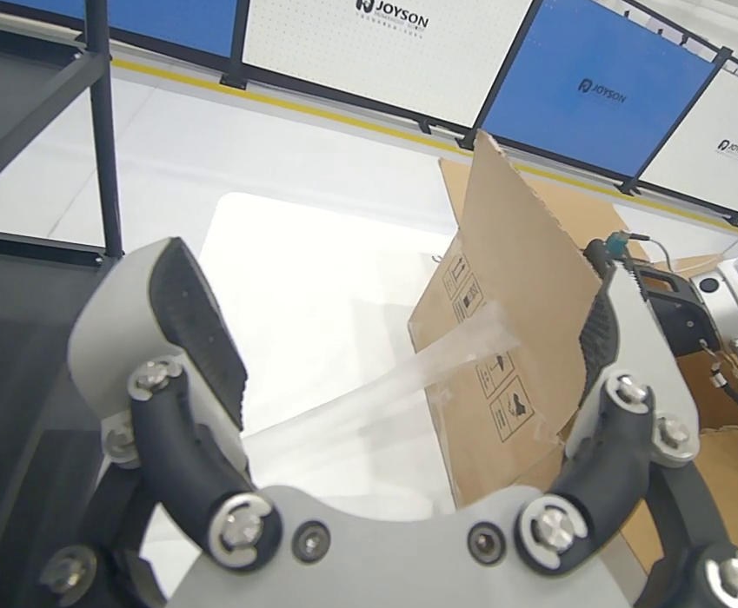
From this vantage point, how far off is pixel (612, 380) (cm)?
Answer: 8.5 cm
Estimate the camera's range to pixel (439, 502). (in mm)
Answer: 404 mm
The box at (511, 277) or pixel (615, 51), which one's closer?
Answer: the box at (511, 277)
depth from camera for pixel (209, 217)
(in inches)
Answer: 57.5 in
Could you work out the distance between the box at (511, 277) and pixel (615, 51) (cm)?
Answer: 278.8 cm
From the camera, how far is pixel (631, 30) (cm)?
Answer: 213.2 cm
